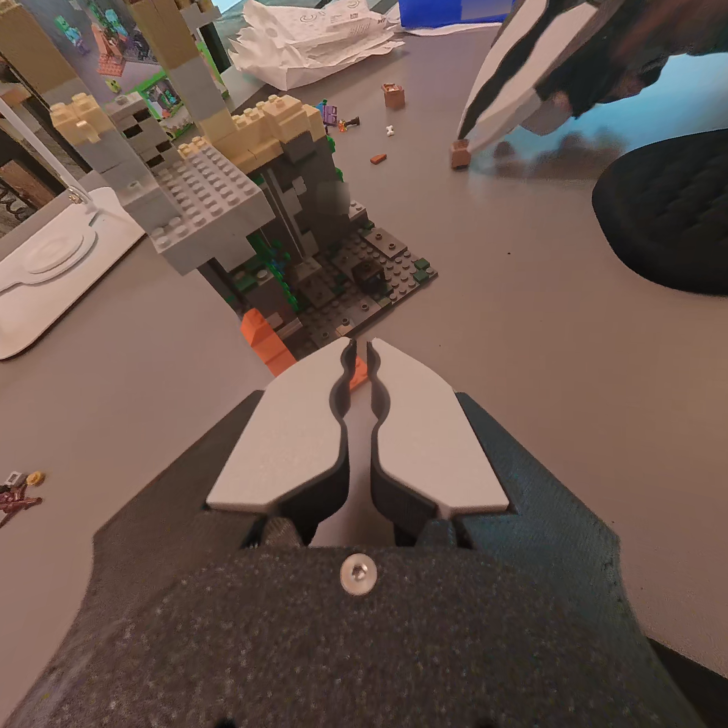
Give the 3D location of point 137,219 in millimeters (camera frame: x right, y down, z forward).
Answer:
(-90, -57, 121)

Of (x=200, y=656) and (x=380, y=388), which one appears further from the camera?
(x=380, y=388)

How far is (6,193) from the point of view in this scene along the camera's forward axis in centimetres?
210.2

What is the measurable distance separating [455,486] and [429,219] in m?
0.227

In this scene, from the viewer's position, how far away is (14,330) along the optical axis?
27.1 centimetres

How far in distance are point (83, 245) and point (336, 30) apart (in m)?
0.448

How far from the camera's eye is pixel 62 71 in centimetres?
11.7

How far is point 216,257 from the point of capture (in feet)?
0.438

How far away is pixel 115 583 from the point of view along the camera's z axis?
0.166 feet

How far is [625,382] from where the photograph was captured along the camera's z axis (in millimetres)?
153

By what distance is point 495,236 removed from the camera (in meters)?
0.219

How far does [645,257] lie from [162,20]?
0.854 ft

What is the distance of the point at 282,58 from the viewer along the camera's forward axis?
0.383 meters

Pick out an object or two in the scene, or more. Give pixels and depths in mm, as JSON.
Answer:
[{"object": "brick build", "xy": [244, 197], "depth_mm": 127}]

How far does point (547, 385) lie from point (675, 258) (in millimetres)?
100

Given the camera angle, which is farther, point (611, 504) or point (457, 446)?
point (611, 504)

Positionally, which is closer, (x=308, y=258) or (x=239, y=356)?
(x=239, y=356)

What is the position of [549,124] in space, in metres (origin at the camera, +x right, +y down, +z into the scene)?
(0.141, -0.182, 0.232)
